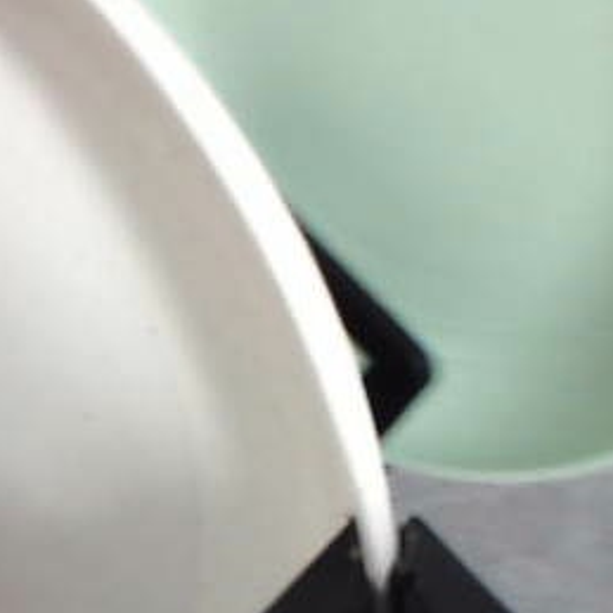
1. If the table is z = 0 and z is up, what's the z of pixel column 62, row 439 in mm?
Measured up from the table, pixel column 62, row 439 is at 139 millimetres.
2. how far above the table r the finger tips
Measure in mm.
To bring its tips level with the table, the hand must descend 163 millimetres.
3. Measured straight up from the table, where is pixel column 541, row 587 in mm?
Measured up from the table, pixel column 541, row 587 is at 0 millimetres.
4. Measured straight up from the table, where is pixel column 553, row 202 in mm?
Pixel column 553, row 202 is 91 millimetres above the table.
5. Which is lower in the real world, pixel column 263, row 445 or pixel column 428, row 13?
Of pixel column 263, row 445 and pixel column 428, row 13, pixel column 428, row 13 is lower.
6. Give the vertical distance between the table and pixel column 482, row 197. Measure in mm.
Pixel column 482, row 197 is 78 millimetres above the table.
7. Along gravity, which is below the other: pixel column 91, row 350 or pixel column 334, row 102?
Of pixel column 91, row 350 and pixel column 334, row 102, pixel column 334, row 102 is lower.
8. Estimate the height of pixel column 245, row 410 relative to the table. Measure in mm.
Measured up from the table, pixel column 245, row 410 is at 158 millimetres.
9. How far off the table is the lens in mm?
The camera is 283 millimetres above the table.
